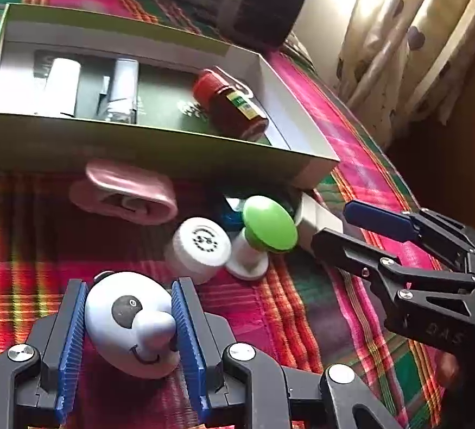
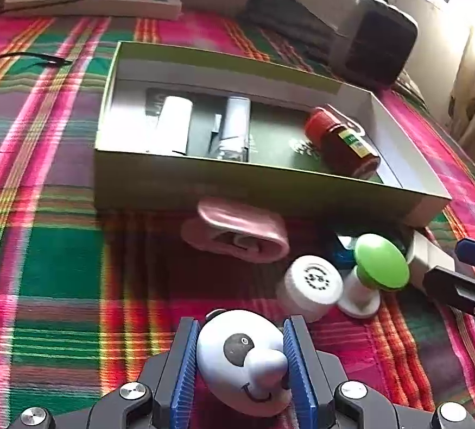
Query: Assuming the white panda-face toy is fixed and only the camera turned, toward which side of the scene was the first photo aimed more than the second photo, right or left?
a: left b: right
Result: b
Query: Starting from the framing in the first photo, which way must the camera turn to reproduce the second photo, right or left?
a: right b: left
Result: b
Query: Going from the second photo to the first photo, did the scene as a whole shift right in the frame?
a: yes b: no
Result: b
